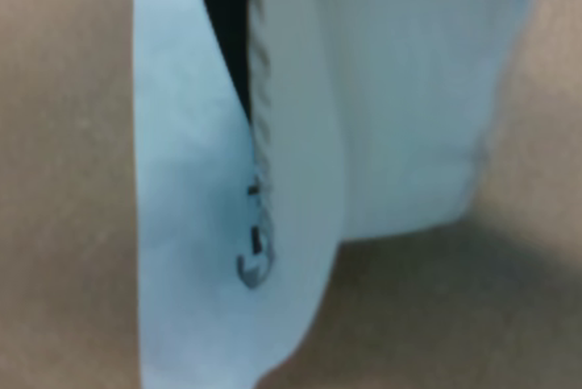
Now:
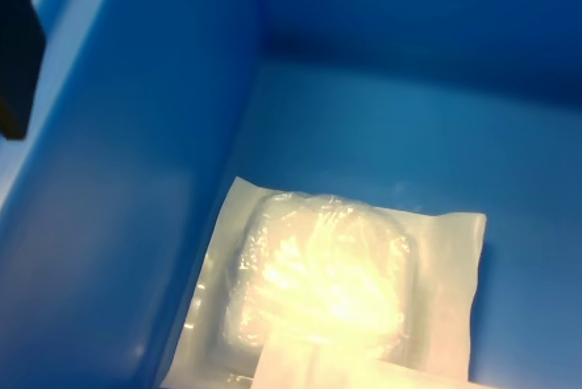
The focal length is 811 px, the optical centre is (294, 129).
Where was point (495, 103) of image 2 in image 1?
out of view
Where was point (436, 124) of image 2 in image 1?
out of view
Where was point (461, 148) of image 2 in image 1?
out of view
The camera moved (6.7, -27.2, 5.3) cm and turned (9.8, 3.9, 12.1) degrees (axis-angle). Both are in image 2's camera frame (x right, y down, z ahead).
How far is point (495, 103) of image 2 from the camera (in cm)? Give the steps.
Same point in image 1: out of view, so can't triangulate
Depth by eye ≈ 30.5 cm
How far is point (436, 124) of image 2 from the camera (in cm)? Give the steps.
Same point in image 1: out of view, so can't triangulate
Depth by eye ≈ 30.1 cm
